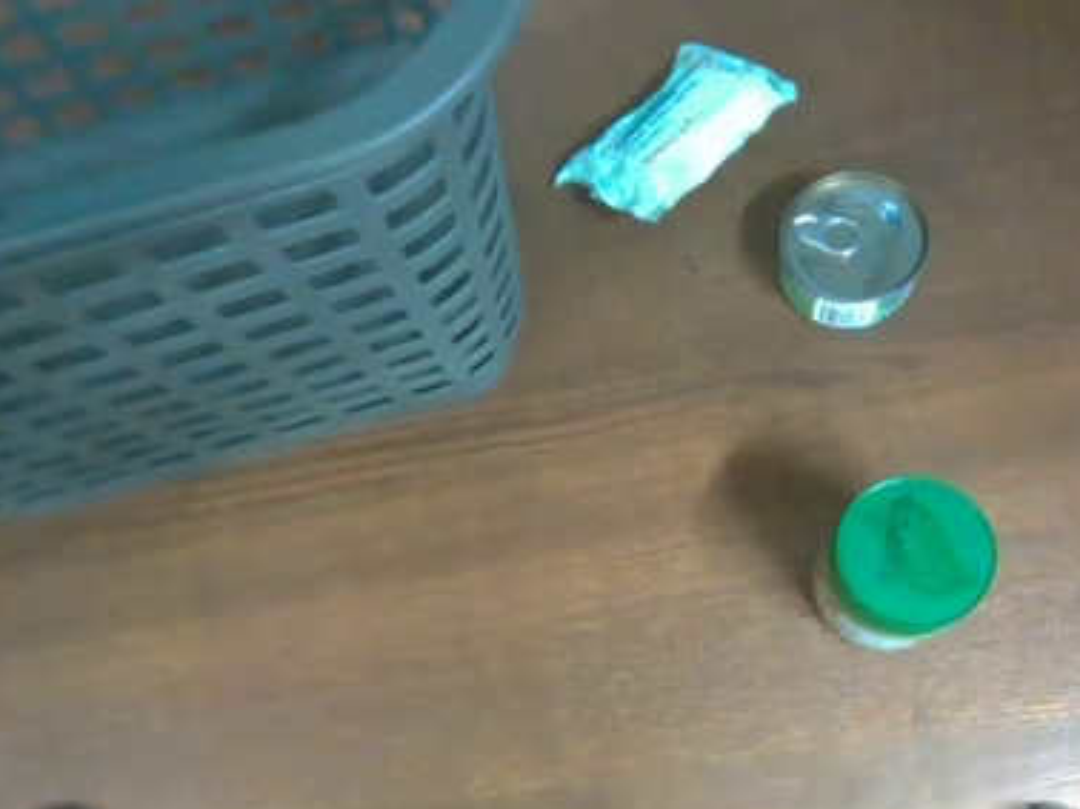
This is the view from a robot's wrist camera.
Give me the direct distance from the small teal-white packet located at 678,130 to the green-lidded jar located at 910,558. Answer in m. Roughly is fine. 0.27 m
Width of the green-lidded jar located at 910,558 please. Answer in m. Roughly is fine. 0.07 m
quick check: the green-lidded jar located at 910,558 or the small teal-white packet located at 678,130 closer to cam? the green-lidded jar
